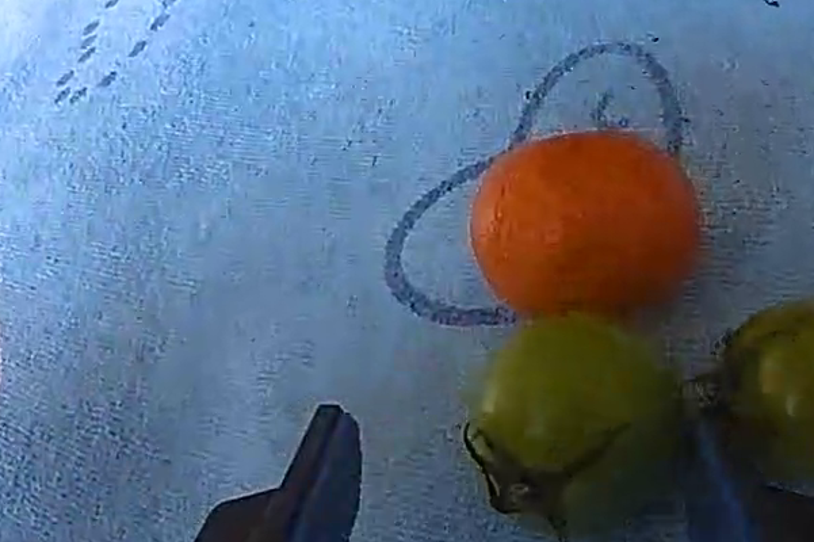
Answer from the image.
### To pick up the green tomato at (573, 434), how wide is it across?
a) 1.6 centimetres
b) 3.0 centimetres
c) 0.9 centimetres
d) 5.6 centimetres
b) 3.0 centimetres

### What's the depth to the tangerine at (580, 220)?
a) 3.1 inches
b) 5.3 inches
b) 5.3 inches

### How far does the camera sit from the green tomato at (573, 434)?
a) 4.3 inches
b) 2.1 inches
a) 4.3 inches

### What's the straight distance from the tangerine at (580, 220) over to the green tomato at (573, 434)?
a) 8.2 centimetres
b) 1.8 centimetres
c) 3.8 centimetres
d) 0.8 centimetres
c) 3.8 centimetres

